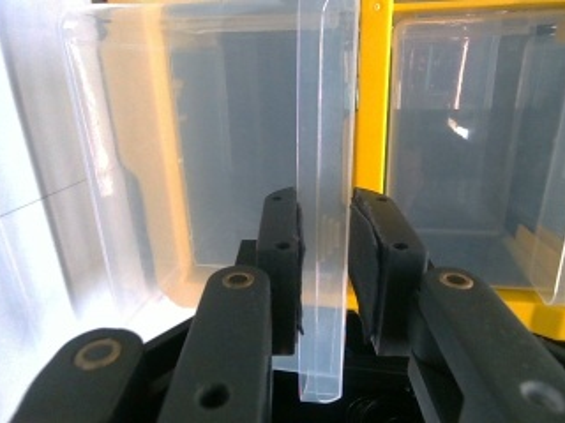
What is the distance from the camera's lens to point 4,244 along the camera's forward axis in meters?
0.13

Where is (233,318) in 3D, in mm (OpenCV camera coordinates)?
(-8, 17, 62)

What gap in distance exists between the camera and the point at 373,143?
157mm

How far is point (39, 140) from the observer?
13.9 cm

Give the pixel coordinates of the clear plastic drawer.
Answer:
(210, 150)

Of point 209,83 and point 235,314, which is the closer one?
point 235,314

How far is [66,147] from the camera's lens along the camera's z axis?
0.15 meters

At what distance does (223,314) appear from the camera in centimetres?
6.3

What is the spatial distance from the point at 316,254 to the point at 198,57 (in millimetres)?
107

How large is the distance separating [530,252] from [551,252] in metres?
0.02

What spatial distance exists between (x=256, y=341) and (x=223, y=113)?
128mm

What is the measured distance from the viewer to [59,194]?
0.488 ft

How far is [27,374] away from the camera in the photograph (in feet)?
0.45

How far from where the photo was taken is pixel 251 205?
0.18m

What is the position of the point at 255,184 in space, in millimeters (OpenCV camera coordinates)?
(-12, -12, 175)

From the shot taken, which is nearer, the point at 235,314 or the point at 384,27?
the point at 235,314

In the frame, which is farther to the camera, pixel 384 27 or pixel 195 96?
pixel 195 96

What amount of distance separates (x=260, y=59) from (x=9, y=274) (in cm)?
11.9
